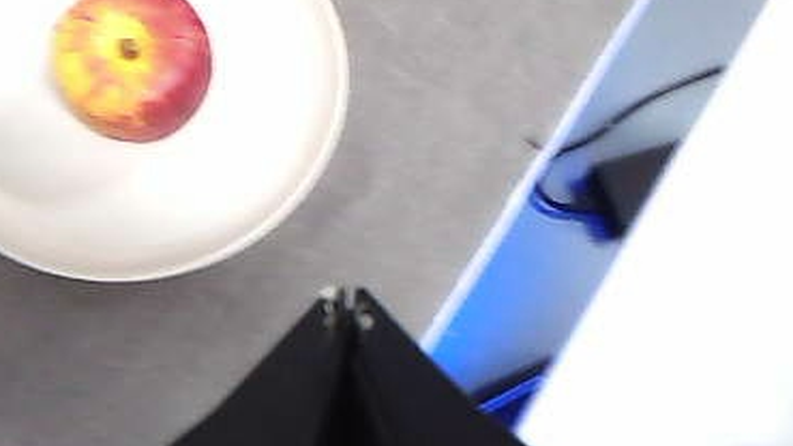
How far does the camera sit from the plate at (61, 198)? Reply in plain English.

Depth: 451 mm.

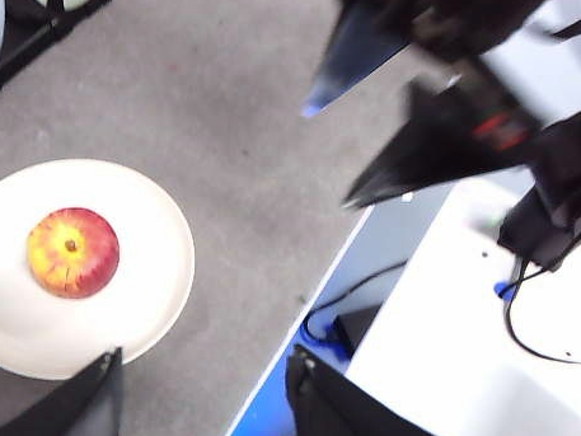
How far does the camera sit from the plate at (34, 333)? Reply in plain English.

Depth: 460 mm.

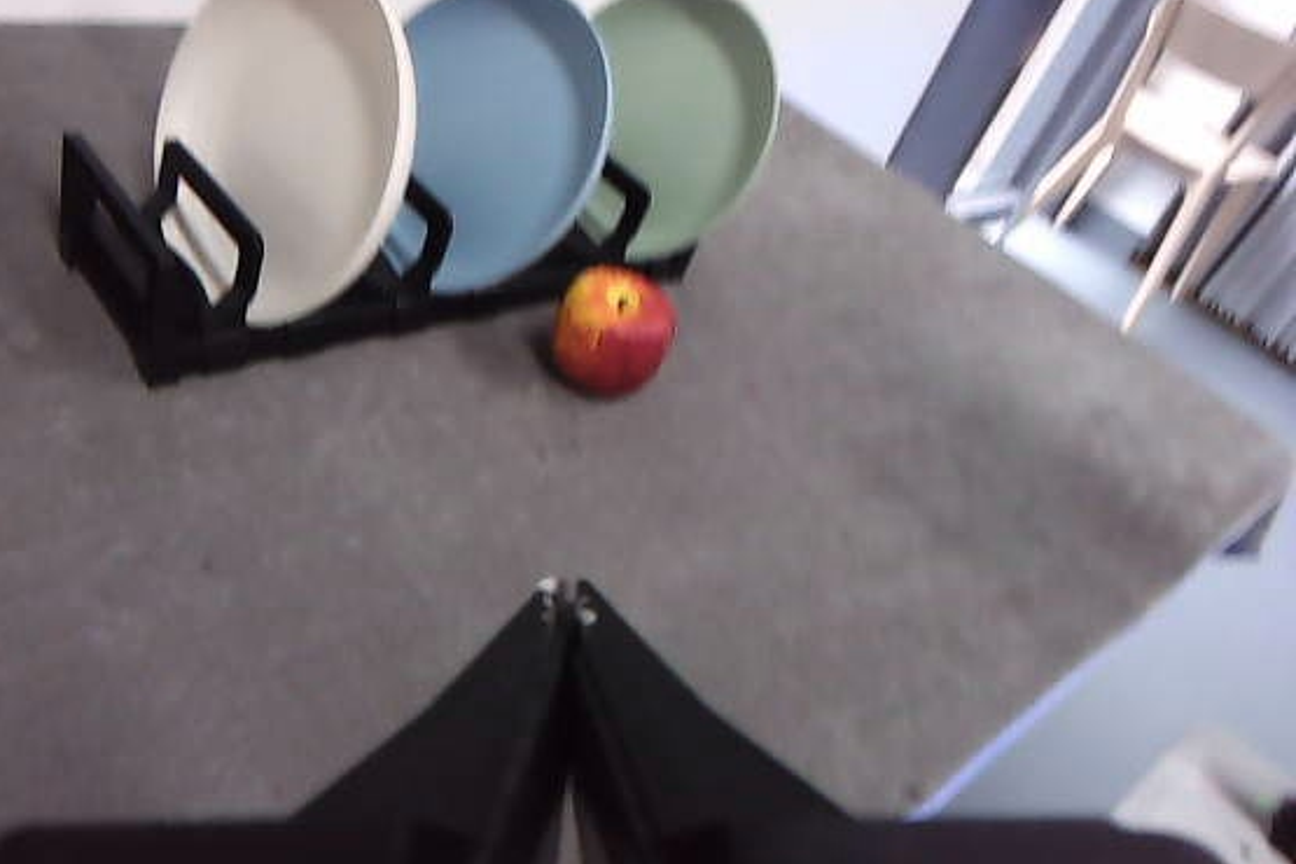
How far does the camera sit from the rack? Reply in plain English.

Depth: 536 mm.

